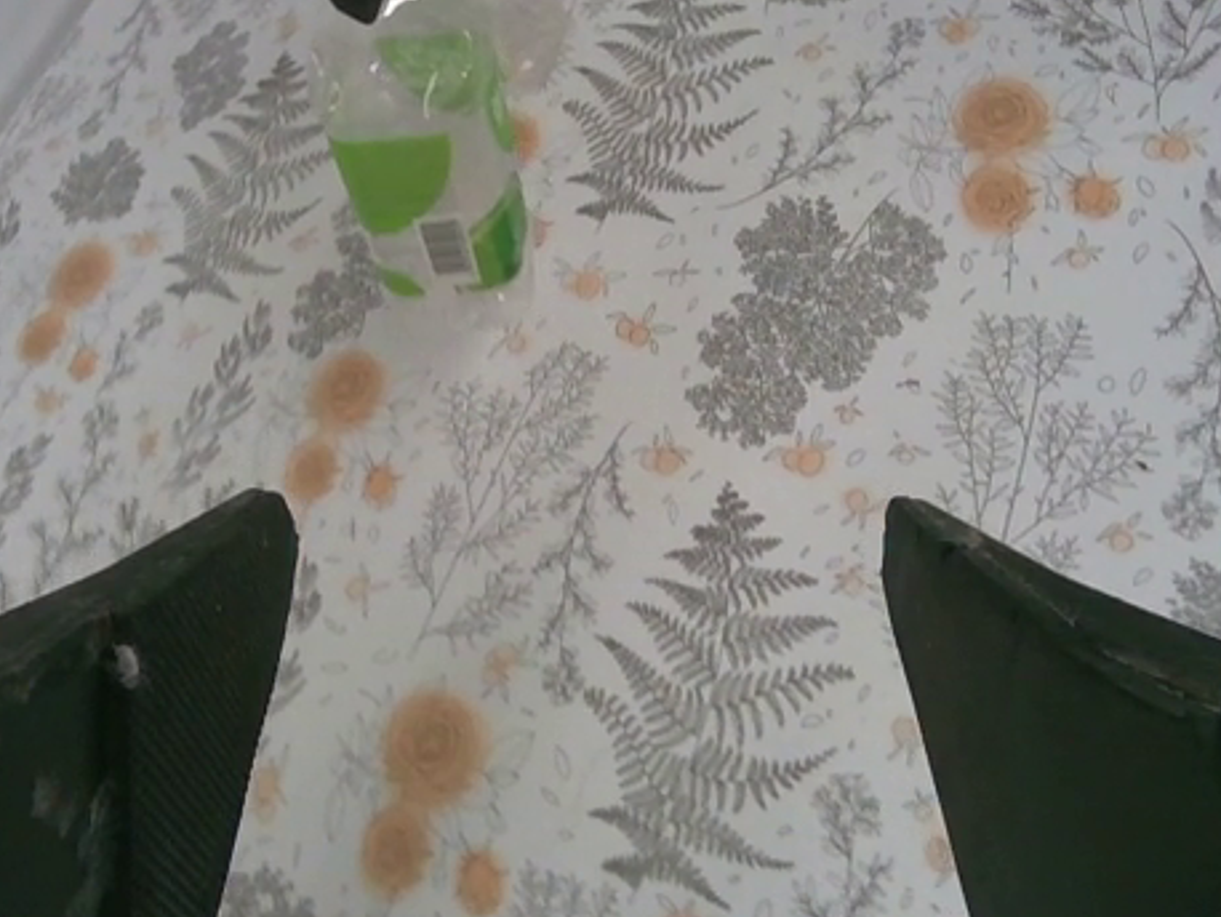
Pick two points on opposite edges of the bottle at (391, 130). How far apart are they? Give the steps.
Actual size ≈ 5.8 cm
Endpoints: (329, 143), (507, 107)
Apparent size = √((507 − 329)² + (143 − 107)²) = 182 px
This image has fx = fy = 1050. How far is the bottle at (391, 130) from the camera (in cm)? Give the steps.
Depth = focal length × actual size ÷ apparent size = 1050 × 5.8 ÷ 182 = 33.5 cm
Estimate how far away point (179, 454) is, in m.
0.521
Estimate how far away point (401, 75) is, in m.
0.319
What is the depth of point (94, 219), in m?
0.597
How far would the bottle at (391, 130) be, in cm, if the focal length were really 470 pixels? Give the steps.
Depth = focal length × actual size ÷ apparent size = 470 × 5.8 ÷ 182 = 15.0 cm
